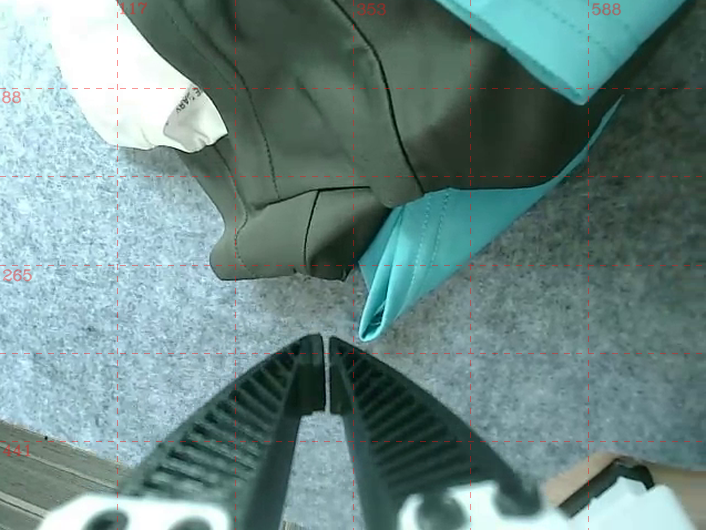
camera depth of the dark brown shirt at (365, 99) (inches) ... 6
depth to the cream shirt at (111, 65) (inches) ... 7
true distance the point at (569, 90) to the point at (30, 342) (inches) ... 11
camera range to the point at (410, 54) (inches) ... 6
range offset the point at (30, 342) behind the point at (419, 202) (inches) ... 3
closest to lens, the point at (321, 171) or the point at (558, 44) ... point at (558, 44)
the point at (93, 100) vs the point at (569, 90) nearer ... point at (569, 90)
